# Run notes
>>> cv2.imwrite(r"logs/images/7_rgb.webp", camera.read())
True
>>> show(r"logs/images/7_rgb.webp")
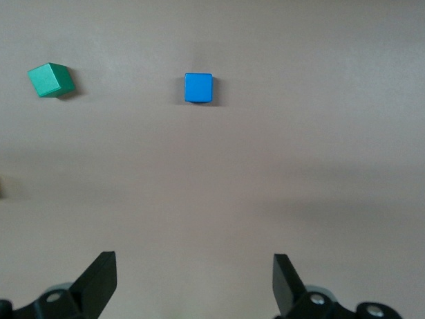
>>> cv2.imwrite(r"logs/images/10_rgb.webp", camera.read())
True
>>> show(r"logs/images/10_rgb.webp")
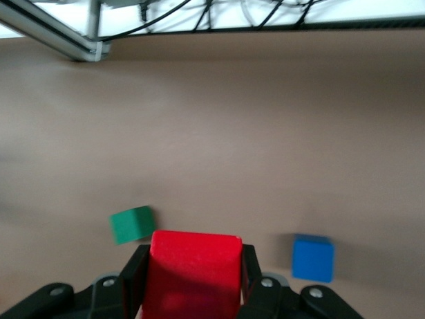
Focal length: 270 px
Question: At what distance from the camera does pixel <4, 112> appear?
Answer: Approximately 59.7 centimetres.

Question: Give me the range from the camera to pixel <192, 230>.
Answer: Approximately 44.6 centimetres.

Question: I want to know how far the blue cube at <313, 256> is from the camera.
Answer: Approximately 33.6 centimetres.

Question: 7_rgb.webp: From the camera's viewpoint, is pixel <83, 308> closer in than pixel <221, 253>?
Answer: Yes.

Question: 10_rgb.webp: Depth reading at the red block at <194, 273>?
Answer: Approximately 13.4 centimetres.

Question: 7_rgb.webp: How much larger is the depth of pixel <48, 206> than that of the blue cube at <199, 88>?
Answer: Approximately 12.6 centimetres.

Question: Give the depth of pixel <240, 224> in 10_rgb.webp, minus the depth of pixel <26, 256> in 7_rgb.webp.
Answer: -21.4 centimetres.

